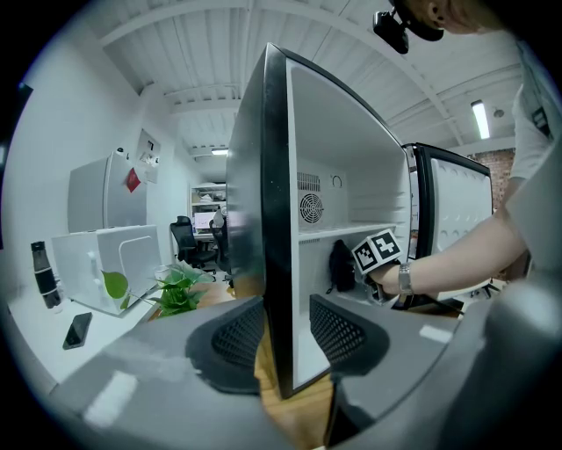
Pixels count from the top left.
| measured depth of the spot at pixel (220, 181) | 3.56 m |
| the spot at pixel (219, 151) depth from viewpoint | 2.47 m |
| distance camera to the spot at pixel (249, 212) | 0.12 m |
| camera-to-spot at pixel (208, 177) distance | 3.44 m |
| distance to the spot at pixel (204, 137) minus distance to the spot at pixel (394, 172) | 2.16 m |
| depth of the spot at pixel (349, 147) | 0.27 m |
